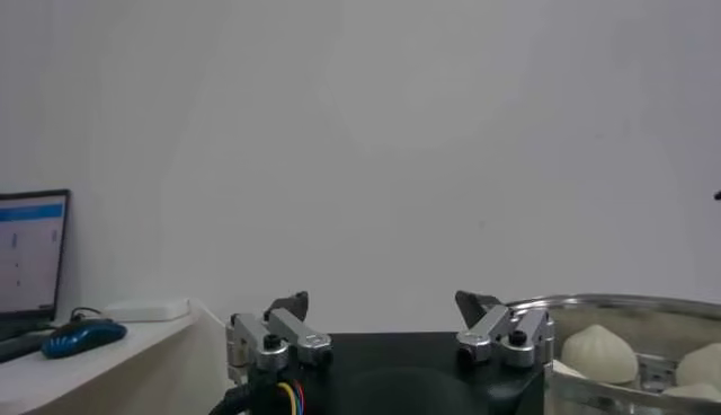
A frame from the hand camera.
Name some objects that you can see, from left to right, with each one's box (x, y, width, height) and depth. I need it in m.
blue computer mouse: [41, 319, 86, 40]; 0.468 m
metal steamer pot: [508, 294, 213, 121]; 0.447 m
white steamed bun: [561, 325, 78, 58]; 0.409 m

